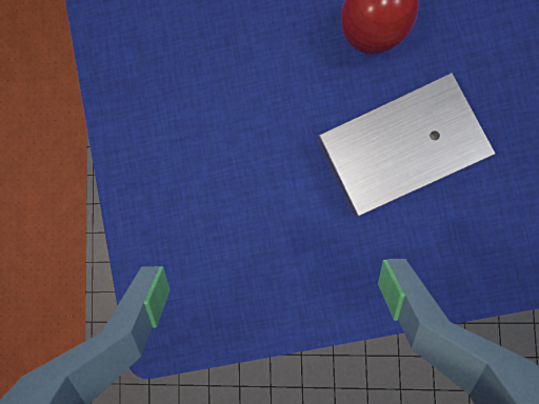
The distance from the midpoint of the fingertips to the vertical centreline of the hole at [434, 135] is 11.5 cm.
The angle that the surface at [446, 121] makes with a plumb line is 90°.
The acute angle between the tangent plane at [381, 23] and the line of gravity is 42°.
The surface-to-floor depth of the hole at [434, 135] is 0.7 cm.
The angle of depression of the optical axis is 84°.
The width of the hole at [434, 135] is 0.6 cm.
